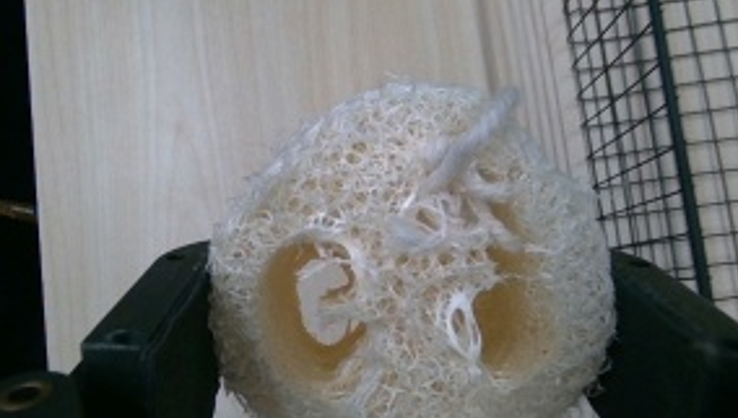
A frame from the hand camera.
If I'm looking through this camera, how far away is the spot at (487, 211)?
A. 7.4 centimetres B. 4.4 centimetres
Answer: A. 7.4 centimetres
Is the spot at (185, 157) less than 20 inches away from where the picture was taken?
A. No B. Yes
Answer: B. Yes
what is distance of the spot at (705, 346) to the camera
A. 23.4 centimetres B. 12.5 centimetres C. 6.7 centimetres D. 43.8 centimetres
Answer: C. 6.7 centimetres
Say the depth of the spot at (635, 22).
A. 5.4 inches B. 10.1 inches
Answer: B. 10.1 inches
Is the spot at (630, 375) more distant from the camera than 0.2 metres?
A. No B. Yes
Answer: A. No
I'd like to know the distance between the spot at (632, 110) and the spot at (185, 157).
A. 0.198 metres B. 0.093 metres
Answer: A. 0.198 metres
